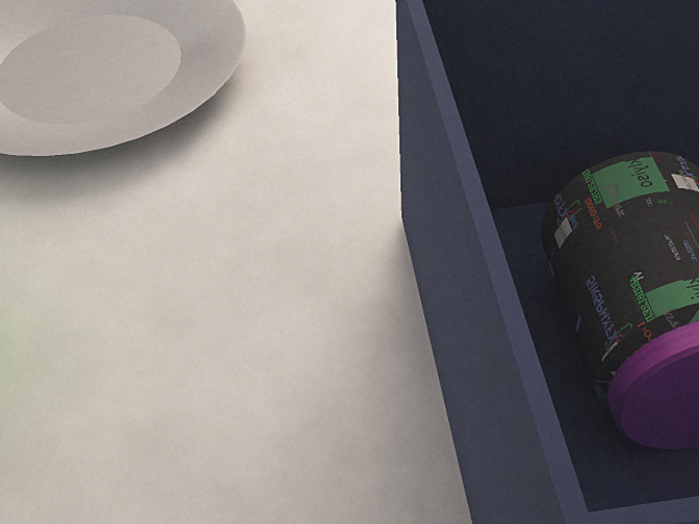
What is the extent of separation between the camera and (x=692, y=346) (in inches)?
15.59

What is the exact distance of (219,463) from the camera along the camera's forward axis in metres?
0.471

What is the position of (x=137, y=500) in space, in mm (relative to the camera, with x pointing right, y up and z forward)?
(-101, -113, 460)

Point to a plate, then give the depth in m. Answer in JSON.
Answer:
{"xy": [75, 71], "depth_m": 0.697}

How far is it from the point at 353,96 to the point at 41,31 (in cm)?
25.4

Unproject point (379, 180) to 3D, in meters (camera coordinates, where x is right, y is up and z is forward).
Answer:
(0.019, 0.051, 0.604)

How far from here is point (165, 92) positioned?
0.670 m

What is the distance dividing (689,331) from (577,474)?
0.308 feet

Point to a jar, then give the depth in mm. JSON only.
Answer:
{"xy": [666, 303], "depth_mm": 410}

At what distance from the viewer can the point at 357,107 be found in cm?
65.6

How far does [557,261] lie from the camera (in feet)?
1.569

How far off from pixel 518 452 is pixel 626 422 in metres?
0.139

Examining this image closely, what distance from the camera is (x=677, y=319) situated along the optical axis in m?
0.406

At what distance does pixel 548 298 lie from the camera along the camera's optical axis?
1.727 ft

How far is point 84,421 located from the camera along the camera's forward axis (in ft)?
1.617
